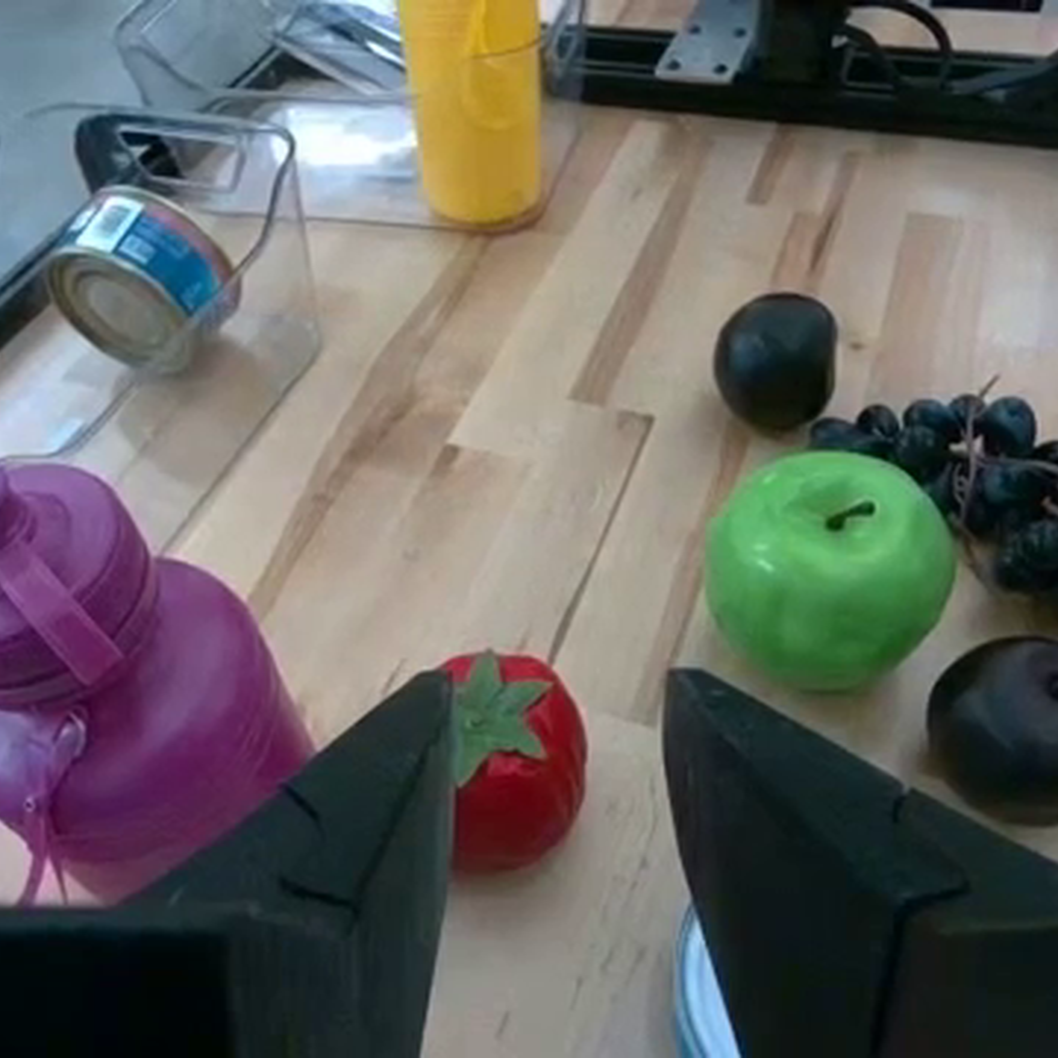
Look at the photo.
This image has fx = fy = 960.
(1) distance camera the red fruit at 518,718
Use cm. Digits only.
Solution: 28
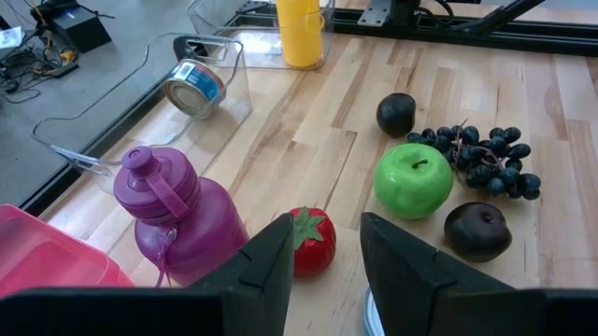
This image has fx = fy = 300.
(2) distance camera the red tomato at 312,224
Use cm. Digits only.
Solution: 28
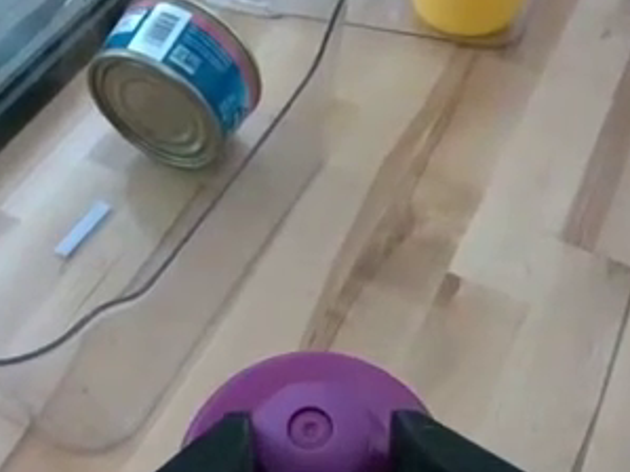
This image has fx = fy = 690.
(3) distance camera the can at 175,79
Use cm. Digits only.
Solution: 33
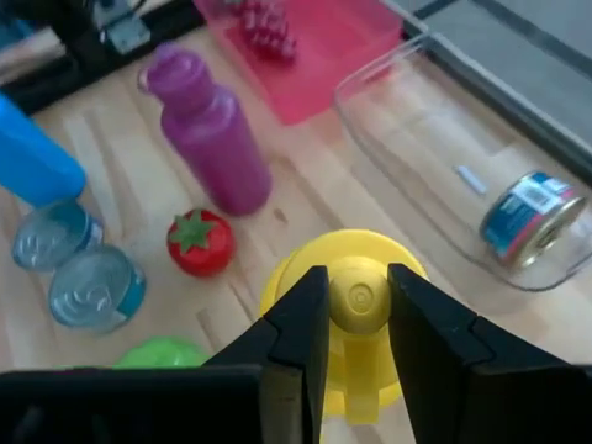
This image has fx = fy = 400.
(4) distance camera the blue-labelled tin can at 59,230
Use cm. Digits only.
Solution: 43
